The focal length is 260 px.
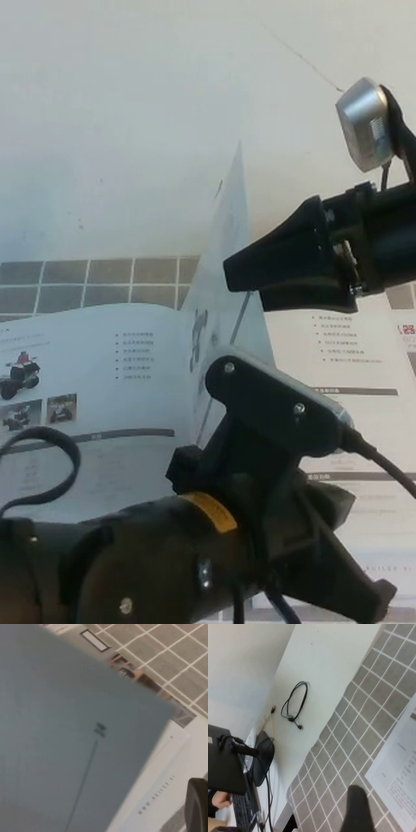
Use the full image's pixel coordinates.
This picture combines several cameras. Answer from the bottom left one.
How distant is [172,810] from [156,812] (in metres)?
0.022

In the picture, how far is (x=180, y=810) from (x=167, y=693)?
0.160 m

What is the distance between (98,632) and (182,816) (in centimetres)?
29.8

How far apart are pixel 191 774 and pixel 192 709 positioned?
3.89 inches

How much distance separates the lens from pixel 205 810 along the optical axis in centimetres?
8.3

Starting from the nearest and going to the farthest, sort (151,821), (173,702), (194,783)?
(194,783), (151,821), (173,702)

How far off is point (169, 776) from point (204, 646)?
0.251 m

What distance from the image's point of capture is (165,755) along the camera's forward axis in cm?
28.7

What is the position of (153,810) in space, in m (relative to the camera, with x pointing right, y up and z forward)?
(0.048, -0.080, 0.254)

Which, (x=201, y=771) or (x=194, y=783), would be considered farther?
(x=201, y=771)

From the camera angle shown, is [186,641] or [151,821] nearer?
[151,821]

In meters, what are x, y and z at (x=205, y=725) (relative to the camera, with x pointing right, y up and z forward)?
(0.126, 0.003, 0.327)

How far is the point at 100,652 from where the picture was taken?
39.2 cm

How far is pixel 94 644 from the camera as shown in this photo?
0.401 meters

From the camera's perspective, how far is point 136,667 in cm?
38.2

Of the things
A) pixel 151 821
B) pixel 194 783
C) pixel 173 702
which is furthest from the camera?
pixel 173 702

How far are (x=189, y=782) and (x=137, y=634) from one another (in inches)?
14.07

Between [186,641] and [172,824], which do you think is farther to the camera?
[186,641]

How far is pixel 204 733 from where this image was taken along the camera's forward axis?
0.319 metres

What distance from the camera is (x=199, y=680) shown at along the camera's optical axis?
0.377m

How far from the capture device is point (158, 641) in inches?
16.51

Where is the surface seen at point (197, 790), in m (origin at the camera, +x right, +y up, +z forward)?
(0.035, -0.023, 0.097)

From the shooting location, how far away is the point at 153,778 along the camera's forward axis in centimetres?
26.6
